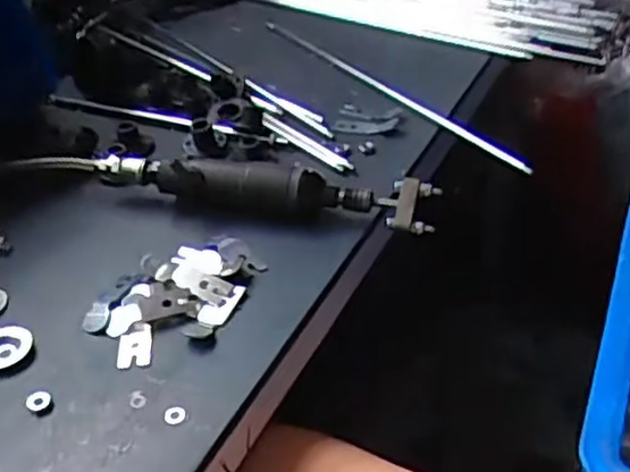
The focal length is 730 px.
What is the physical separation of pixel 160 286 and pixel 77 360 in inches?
3.17

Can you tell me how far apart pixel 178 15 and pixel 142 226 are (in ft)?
1.64

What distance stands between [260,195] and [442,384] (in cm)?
41.7

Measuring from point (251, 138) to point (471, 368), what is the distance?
16.68 inches

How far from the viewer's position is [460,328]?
0.91m

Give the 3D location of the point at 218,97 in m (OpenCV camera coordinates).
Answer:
(-0.101, -0.143, 0.764)

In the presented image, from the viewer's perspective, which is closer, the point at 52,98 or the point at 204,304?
the point at 204,304

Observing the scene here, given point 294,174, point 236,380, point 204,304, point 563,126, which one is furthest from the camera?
point 563,126

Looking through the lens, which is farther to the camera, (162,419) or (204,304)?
(204,304)

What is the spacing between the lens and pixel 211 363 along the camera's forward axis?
46.9cm

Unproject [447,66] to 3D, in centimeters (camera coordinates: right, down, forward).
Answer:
(15.4, -19.7, 88.0)

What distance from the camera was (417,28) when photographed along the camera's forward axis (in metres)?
0.94

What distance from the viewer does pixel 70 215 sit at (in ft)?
2.09

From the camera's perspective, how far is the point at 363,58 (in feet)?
3.08

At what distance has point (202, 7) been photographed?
1053 mm

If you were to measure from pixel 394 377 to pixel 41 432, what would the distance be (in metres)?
0.53

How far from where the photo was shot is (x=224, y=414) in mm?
434

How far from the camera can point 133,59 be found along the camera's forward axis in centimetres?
85.3

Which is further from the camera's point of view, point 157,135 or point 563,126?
point 563,126

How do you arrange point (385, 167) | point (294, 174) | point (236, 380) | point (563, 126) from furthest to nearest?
point (563, 126), point (385, 167), point (294, 174), point (236, 380)

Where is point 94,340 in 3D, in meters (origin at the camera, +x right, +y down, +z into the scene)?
(-0.151, 0.072, 0.490)

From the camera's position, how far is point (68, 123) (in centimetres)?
80.5

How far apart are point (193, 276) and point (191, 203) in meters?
0.11
